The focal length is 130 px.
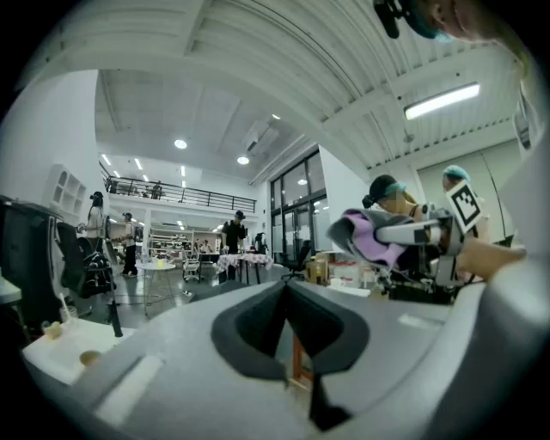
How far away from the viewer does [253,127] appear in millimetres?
4214

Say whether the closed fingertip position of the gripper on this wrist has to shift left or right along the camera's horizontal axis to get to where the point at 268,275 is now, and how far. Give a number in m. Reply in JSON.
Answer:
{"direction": "left", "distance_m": 0.386}

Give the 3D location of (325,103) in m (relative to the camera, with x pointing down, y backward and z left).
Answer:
(-1.512, -1.331, -0.586)

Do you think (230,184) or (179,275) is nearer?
(179,275)

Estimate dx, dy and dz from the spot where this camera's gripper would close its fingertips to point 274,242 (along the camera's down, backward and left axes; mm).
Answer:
(1158, -6094, 307)

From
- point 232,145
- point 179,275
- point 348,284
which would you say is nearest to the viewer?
point 348,284

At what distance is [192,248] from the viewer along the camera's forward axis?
486.7cm

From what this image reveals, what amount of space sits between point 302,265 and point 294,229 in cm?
217.5

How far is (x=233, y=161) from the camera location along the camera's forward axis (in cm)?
664.1

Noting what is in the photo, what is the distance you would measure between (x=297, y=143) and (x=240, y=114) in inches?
98.01

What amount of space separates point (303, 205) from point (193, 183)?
214.62 inches

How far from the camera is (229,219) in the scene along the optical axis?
20.678 feet

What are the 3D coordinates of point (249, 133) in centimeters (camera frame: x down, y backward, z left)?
(-339.7, -460.9, 125.2)

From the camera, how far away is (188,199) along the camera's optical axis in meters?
5.02

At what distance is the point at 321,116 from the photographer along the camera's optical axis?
59.82 inches

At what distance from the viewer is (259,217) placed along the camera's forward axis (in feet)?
22.69

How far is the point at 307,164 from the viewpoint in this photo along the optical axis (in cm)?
514.9

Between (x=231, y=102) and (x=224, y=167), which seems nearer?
(x=231, y=102)

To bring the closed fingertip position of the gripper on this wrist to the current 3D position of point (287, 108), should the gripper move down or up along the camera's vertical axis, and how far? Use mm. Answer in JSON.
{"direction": "up", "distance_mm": 1278}

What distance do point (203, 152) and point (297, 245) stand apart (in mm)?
6508

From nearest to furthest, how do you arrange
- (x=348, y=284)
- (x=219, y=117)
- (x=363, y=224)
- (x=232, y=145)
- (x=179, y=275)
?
1. (x=363, y=224)
2. (x=348, y=284)
3. (x=179, y=275)
4. (x=219, y=117)
5. (x=232, y=145)

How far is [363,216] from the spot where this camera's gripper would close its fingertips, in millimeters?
175

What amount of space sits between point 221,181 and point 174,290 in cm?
576.2

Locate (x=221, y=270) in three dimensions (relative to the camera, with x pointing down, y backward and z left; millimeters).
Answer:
(980, -2197, 1109)

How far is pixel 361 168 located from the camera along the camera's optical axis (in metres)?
2.38

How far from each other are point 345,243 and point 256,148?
590.5 centimetres

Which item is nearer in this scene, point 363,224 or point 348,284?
point 363,224
